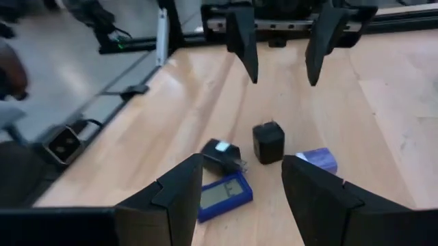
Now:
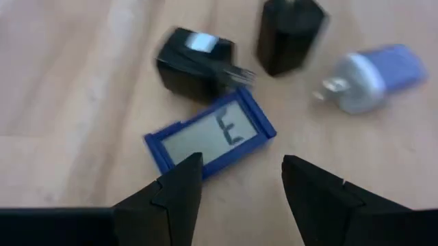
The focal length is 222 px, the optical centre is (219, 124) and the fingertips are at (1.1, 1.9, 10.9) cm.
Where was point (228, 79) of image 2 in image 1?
[234, 165]
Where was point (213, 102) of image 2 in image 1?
[225, 177]
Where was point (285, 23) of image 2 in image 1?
[262, 138]
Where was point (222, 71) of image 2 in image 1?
[231, 161]
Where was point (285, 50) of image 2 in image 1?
[264, 152]
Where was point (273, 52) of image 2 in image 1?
[259, 152]
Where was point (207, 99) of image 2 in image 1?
[223, 175]
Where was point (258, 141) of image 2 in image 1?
[243, 195]
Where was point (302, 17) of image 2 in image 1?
[272, 134]
